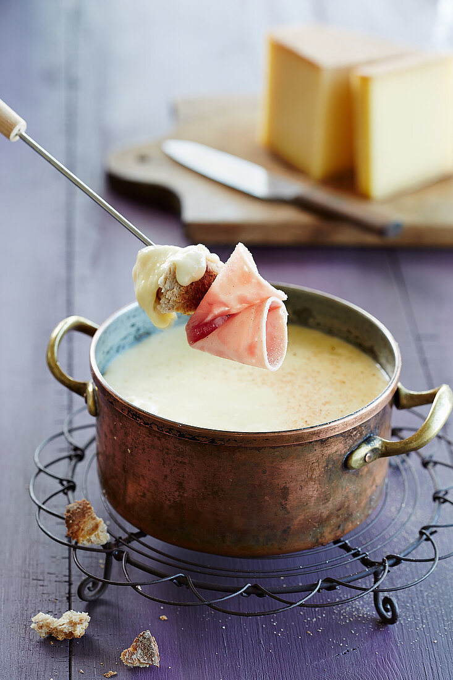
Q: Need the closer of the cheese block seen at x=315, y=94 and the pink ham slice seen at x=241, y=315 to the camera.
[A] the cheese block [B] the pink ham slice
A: B
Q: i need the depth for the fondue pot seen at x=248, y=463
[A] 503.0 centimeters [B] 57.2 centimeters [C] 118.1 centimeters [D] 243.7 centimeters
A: B
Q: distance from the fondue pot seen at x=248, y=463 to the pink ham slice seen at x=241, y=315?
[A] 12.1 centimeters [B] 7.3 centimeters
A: B
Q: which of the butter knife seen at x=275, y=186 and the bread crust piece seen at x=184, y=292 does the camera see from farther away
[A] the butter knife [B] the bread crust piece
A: A
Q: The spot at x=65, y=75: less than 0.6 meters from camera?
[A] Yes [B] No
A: B
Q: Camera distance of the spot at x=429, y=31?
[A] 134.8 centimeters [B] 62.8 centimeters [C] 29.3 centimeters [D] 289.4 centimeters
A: A
